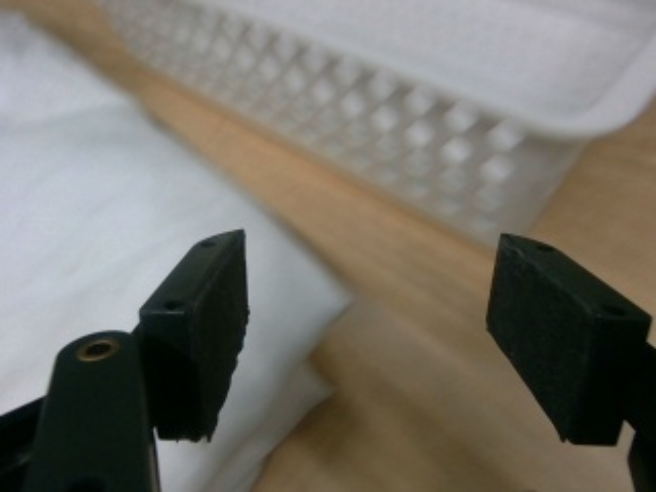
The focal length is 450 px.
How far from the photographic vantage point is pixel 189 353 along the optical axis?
0.07 m

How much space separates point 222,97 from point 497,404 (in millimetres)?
201

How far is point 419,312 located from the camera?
179 mm

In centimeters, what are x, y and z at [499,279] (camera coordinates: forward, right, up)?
(9.7, 3.7, -0.7)

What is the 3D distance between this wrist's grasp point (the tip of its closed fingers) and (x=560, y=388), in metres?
0.05

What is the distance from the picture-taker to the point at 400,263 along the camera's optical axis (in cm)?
19.2

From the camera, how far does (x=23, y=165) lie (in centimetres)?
23.7

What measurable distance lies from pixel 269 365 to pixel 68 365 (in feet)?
0.32

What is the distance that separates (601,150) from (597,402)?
177 millimetres

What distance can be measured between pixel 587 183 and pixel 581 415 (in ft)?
0.52

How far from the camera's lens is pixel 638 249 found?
181 mm

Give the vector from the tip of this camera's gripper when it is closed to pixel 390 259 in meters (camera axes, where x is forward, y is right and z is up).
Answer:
(0.081, 0.019, 0.001)

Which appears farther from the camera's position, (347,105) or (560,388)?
(347,105)

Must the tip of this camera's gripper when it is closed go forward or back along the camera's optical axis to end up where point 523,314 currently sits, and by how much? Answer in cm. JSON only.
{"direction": "back", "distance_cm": 2.5}

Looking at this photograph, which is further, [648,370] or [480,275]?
[480,275]

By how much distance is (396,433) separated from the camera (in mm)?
158

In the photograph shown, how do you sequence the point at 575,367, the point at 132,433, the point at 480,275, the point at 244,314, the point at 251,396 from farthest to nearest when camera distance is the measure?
the point at 480,275
the point at 251,396
the point at 244,314
the point at 575,367
the point at 132,433

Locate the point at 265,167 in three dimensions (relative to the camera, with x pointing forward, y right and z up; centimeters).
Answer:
(23.2, -3.3, 4.1)

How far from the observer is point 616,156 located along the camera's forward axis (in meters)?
0.21

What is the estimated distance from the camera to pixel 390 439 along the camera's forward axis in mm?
157

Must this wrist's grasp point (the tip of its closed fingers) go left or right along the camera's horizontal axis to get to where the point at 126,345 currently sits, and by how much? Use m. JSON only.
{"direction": "left", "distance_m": 0.038}

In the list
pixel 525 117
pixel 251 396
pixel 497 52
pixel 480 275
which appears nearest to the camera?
pixel 525 117

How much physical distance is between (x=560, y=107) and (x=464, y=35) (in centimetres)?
7.7

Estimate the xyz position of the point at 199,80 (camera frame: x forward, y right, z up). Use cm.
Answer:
(24.9, -7.2, 9.3)

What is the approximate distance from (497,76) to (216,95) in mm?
155

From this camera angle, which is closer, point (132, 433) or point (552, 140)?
point (132, 433)

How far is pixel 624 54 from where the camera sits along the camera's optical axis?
0.784 ft
